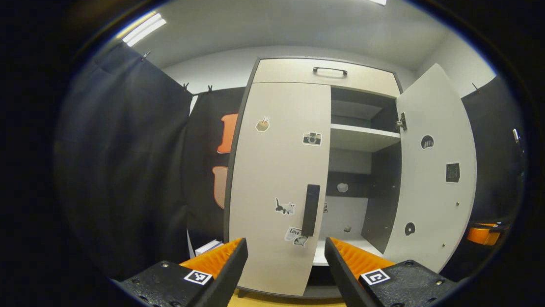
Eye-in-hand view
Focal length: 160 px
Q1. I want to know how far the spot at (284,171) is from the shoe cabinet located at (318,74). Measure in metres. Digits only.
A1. 0.38

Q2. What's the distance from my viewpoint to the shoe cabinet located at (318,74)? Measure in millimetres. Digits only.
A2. 450

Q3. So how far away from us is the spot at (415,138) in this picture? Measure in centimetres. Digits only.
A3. 29

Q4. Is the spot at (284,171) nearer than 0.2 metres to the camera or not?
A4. No

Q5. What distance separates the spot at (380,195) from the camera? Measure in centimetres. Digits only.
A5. 49

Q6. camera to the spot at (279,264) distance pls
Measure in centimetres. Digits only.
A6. 35

